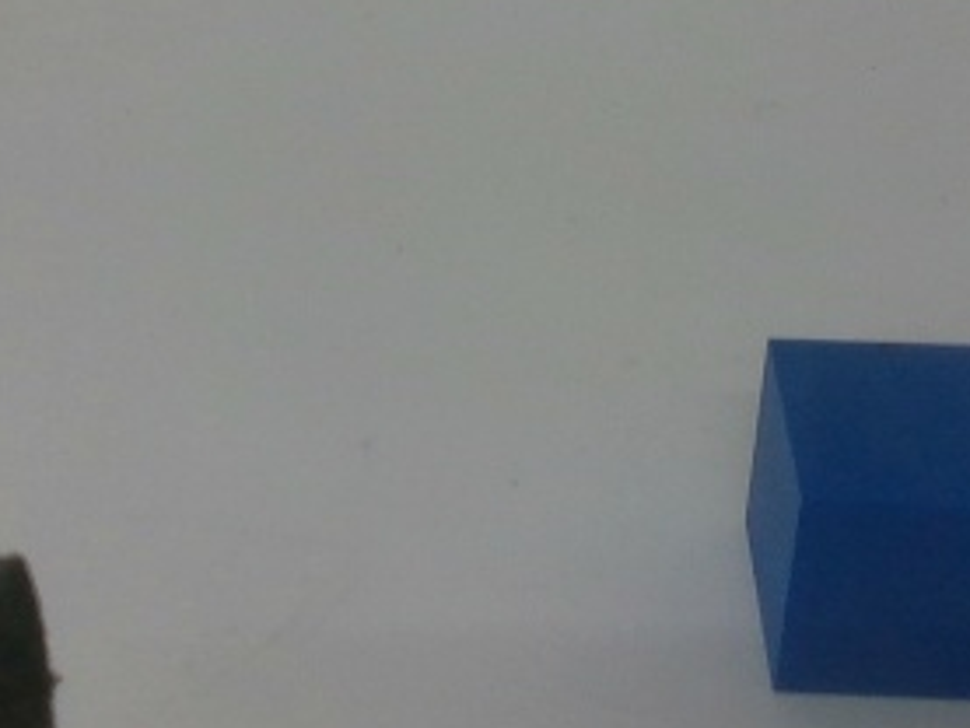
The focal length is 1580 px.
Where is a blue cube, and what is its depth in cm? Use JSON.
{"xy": [901, 505], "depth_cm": 28.2}
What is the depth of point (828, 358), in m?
0.319
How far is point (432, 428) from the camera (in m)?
0.384
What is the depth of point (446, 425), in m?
0.386
